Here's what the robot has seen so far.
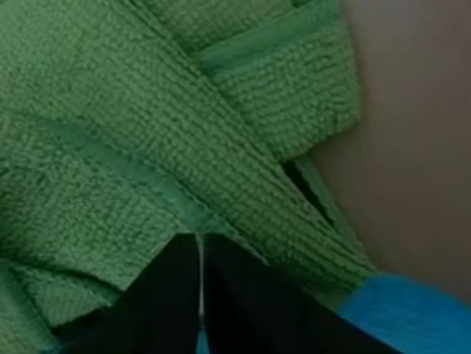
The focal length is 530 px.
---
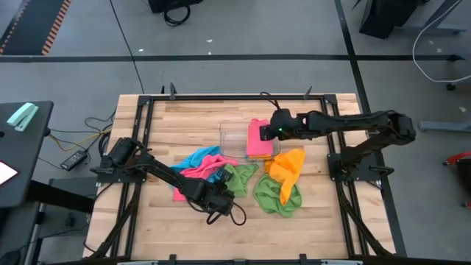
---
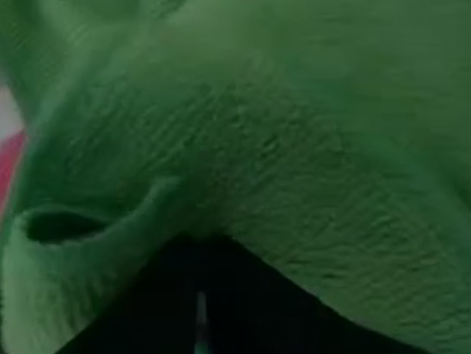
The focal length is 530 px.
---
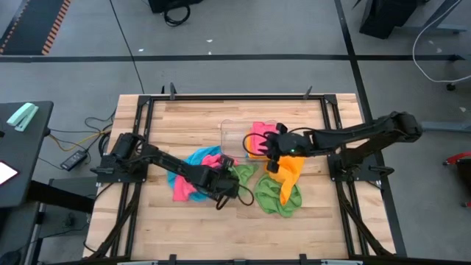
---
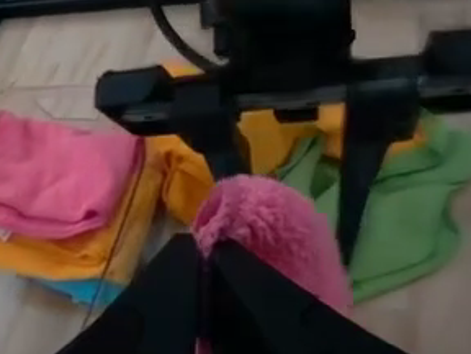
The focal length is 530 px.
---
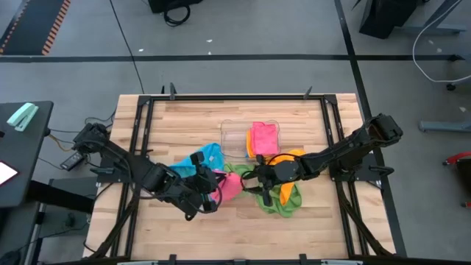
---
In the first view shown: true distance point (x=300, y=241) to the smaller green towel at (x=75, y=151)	5.0 centimetres.
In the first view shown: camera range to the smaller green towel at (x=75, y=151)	10.7 centimetres.
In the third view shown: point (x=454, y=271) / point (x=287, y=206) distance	3.1 centimetres.
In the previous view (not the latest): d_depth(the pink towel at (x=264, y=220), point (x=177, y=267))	3.1 centimetres.
